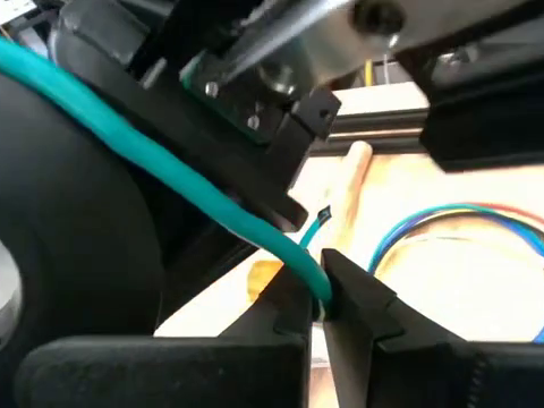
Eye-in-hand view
Let me check the distance from the spot at pixel <121, 236> to the spot at pixel <394, 176>. Give it in centimeters. Round it.

39

Camera distance of the spot at pixel <394, 176> in centimeters? Round it.

42

Please determine how far apart the spot at pixel <416, 192> and the spot at pixel <532, 326> are. Give it in centimeters. Round it.

17

checking depth order, the spot at pixel <416, 192> or the spot at pixel <57, 285> nearer the camera?

spot at pixel <57, 285>

Am I right that the spot at pixel <121, 236> is closer to the camera than the spot at pixel <532, 326>, or not? Reply YES or NO.

YES

depth check: the spot at pixel <320, 280> vs the spot at pixel <483, 285>, which is farther

spot at pixel <483, 285>

Give me the direct distance from the spot at pixel <320, 280> to the spot at pixel <483, 285>. Give it in centimeters. Round it.

28

